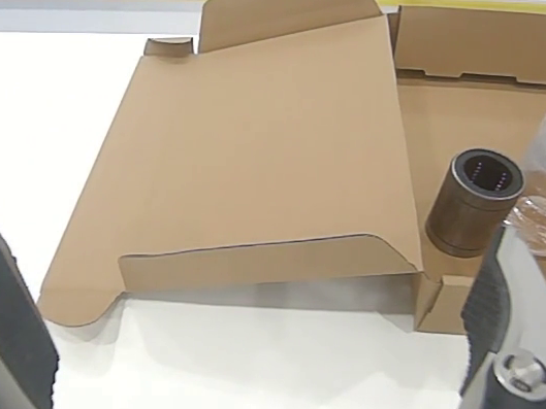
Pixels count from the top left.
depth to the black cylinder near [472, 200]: 33.4 cm
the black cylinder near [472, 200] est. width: 4.7 cm
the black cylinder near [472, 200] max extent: 8.3 cm
